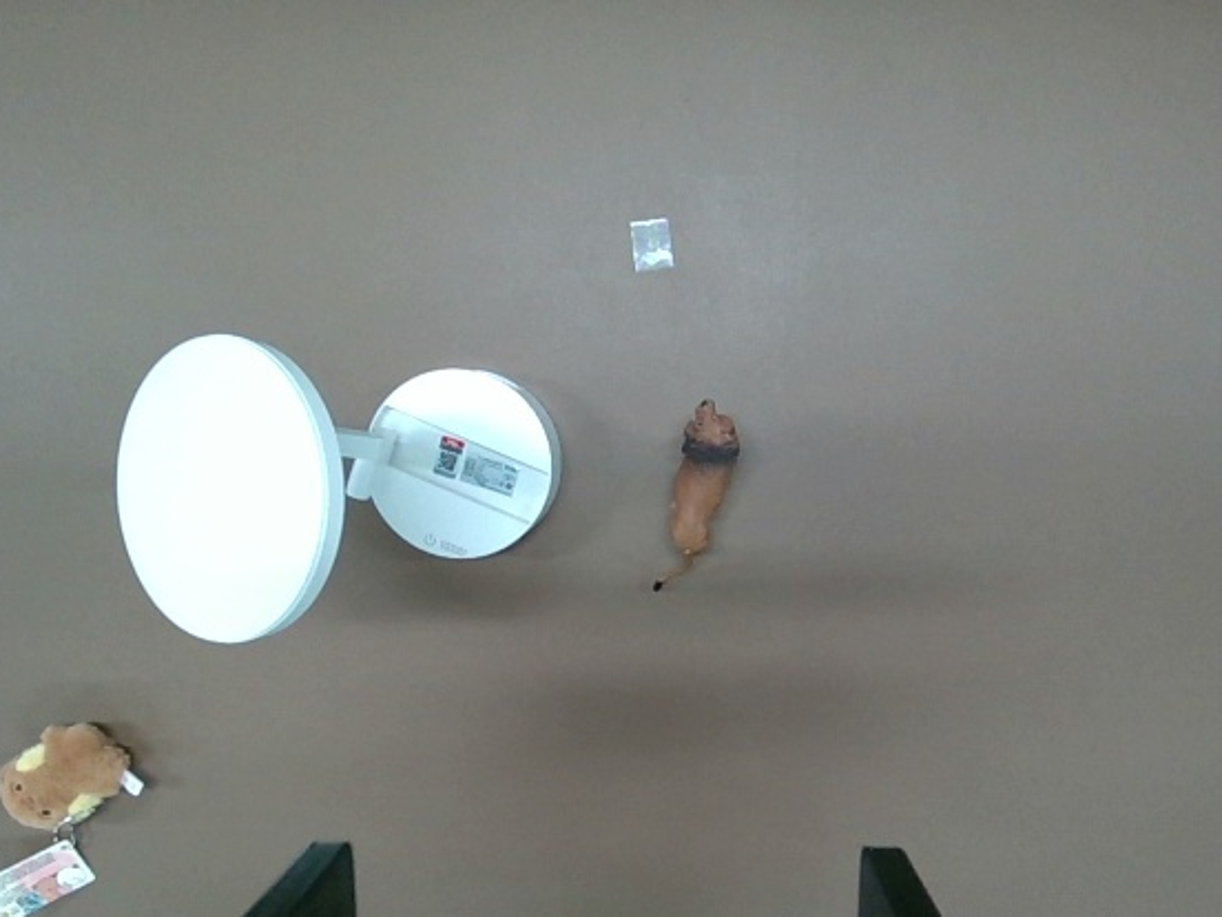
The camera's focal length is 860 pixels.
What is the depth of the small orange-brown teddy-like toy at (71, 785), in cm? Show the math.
Actual size ≈ 5.9 cm
Edge pixels: (36, 746), (95, 812)
Apparent size = √((95 - 36)² + (812 - 746)²) = 89 px
Distance from the camera = focal length × actual size / apparent size = 860 × 5.9 / 89 = 57.0 cm
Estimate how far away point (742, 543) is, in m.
0.559
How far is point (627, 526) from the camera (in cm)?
56.0
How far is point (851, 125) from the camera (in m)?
0.512
